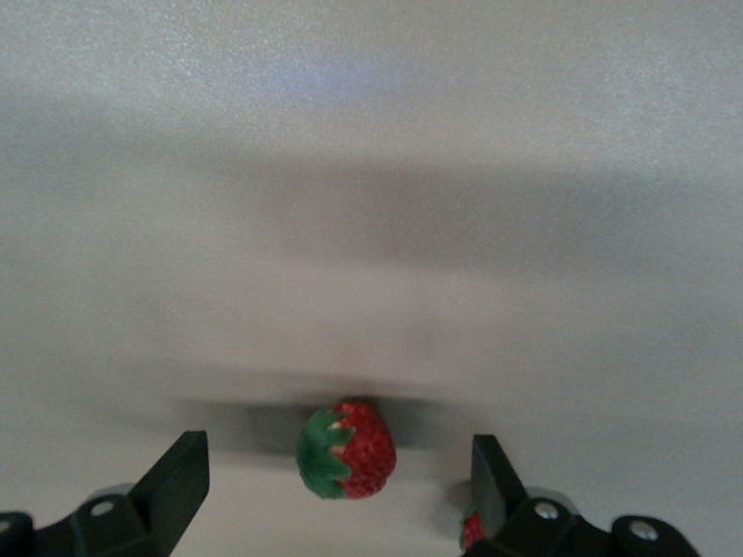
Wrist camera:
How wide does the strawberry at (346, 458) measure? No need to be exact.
3 cm
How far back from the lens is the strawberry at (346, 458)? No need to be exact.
I'd say 14 cm.
